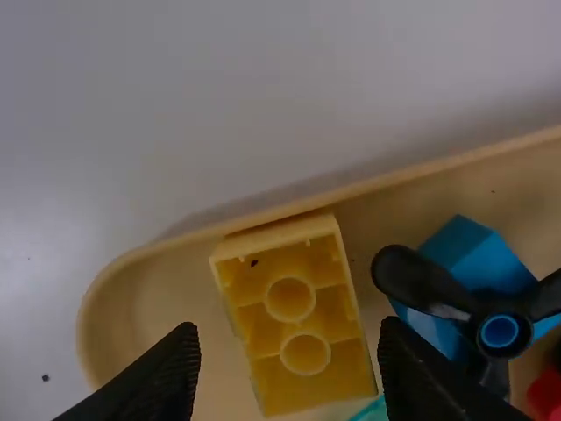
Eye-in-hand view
### In this wrist-cam shot, is the red block at (547, 393) on the left or the right side of the fingers?
right

### From what the wrist cam shows, up or down to be dead-on the red block at (547, 393)?
down

